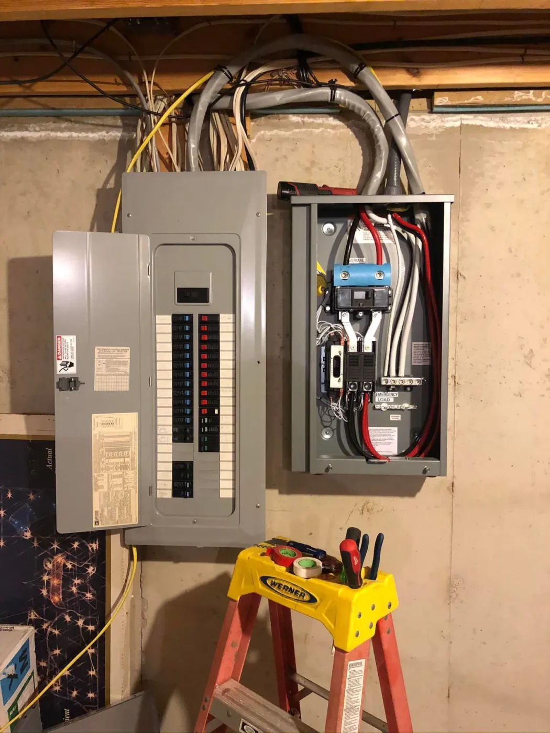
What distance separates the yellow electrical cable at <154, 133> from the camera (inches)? 62.8 inches
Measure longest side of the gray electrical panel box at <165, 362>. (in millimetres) 972 millimetres
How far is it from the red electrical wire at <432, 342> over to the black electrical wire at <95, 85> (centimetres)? 117.5 centimetres
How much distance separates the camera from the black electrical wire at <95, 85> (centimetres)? 162.6 centimetres
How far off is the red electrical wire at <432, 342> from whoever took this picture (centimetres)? 158.1 centimetres
